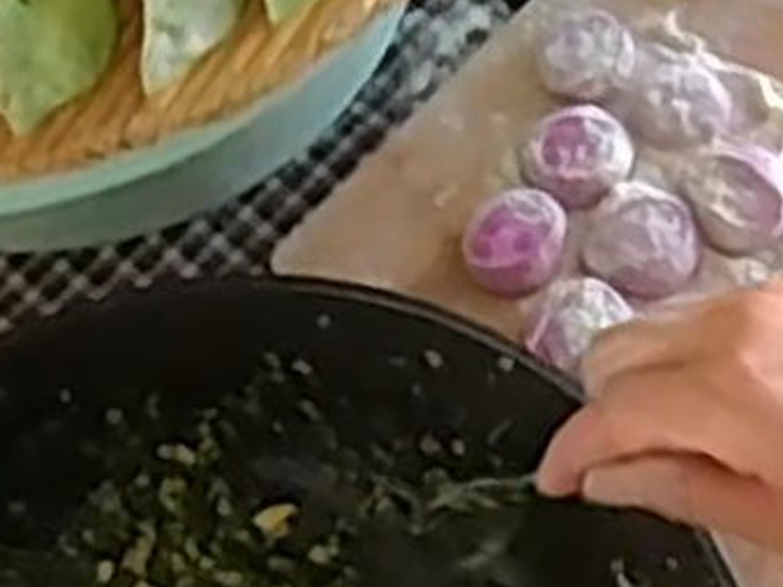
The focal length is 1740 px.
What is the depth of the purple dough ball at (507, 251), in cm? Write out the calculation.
Edges: (513, 187), (513, 302)
Real span ≈ 4.4 cm
Span in pixels = 302 − 187 = 115 px
Distance = focal length × real span / span in pixels = 1740 × 4.4 / 115 = 66.6 cm
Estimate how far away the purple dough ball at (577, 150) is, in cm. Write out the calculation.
Edges: (520, 158), (633, 158)
Real span ≈ 4.4 cm
Span in pixels = 633 − 520 = 113 px
Distance = focal length × real span / span in pixels = 1740 × 4.4 / 113 = 67.8 cm
